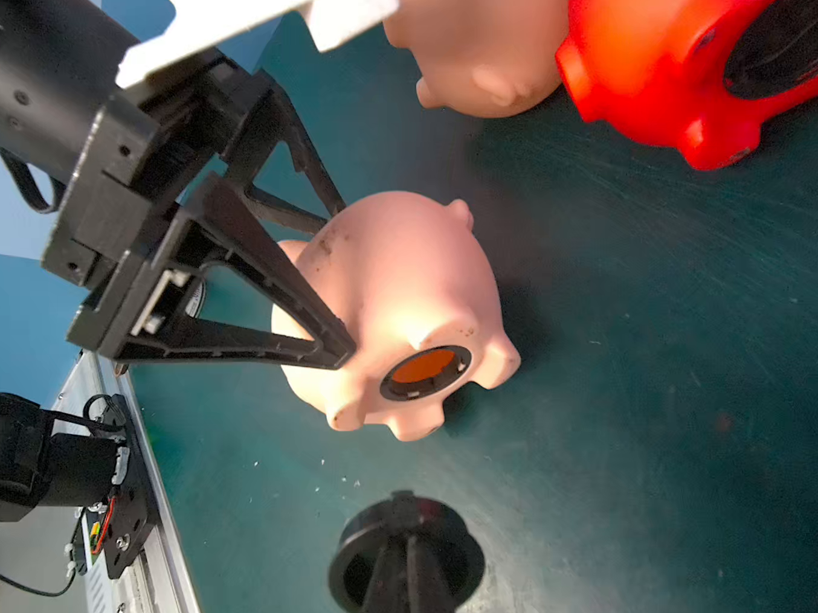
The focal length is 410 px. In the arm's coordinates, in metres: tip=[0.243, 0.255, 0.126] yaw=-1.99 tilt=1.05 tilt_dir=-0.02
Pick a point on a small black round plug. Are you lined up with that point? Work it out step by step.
Small black round plug: at (350, 574)
Where the gripper would land if it went straight down: (545, 559)
Error right in the picture: about -0.011 m
Error up in the picture: about -0.003 m
Picture right, in the arm's axes = (cos(yaw), sin(yaw)) = (cos(-1.99), sin(-1.99)) = (-0.407, -0.913)
Picture up, in the arm's axes = (-sin(yaw), cos(yaw)) = (0.913, -0.407)
Move = error right * picture right + error up * picture up = -0.011 * (-0.407, -0.913) + (-0.003) * (0.913, -0.407) = (0.002, 0.011) m
New position = tip + move = (0.243, 0.255) + (0.002, 0.011) = (0.245, 0.266) m
Distance to move = sqrt(0.002^2 + 0.011^2) = 0.011 m
Lined up (within 0.02 m)? 0.011 < 0.02, so yes
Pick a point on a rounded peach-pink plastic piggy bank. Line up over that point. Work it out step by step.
Rounded peach-pink plastic piggy bank: at (401, 287)
Where the gripper would land if it went straight down: (545, 559)
Error right in the picture: about -0.017 m
Error up in the picture: about 0.093 m
Picture right, in the arm's axes = (cos(yaw), sin(yaw)) = (cos(-1.99), sin(-1.99)) = (-0.407, -0.913)
Picture up, in the arm's axes = (-sin(yaw), cos(yaw)) = (0.913, -0.407)
Move = error right * picture right + error up * picture up = -0.017 * (-0.407, -0.913) + 0.093 * (0.913, -0.407) = (0.092, -0.022) m
New position = tip + move = (0.243, 0.255) + (0.092, -0.022) = (0.335, 0.233) m
Distance to move = sqrt(0.092^2 + (-0.022)^2) = 0.095 m
Lined up before moving (within 0.02 m)? 0.095 >= 0.02, so no
